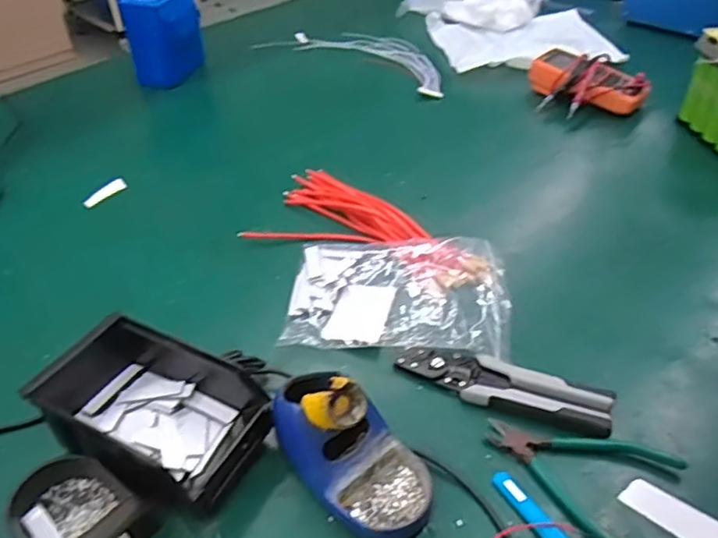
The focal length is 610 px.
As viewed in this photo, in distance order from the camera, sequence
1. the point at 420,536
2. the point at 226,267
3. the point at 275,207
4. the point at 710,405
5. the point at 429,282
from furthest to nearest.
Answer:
the point at 275,207 → the point at 226,267 → the point at 429,282 → the point at 710,405 → the point at 420,536

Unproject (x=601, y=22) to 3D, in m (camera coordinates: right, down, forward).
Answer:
(0.497, -0.507, 1.246)

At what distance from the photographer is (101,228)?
2.530 ft

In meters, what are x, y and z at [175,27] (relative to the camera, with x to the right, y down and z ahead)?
(-0.307, -0.404, 1.016)

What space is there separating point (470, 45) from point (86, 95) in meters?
0.700

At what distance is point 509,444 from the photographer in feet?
1.677

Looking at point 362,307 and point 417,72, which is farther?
point 417,72

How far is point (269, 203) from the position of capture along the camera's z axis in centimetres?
79.1

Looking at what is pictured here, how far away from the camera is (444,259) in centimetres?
66.6

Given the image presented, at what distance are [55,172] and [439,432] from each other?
659 millimetres

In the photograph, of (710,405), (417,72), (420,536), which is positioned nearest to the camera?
(420,536)

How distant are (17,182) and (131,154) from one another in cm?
15.6

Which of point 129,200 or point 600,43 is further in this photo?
point 600,43

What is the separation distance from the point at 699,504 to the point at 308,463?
30.6 centimetres

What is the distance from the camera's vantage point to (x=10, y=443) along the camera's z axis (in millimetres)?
548

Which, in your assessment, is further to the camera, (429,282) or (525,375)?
(429,282)

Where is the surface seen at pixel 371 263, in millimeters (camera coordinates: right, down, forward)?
(13, -6, 671)

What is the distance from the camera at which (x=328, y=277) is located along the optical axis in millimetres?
661

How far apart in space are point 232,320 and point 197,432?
0.162m

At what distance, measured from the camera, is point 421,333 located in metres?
0.594

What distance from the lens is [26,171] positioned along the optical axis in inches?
33.89

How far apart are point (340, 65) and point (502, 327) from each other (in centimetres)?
70.2

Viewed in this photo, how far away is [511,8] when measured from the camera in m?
1.191
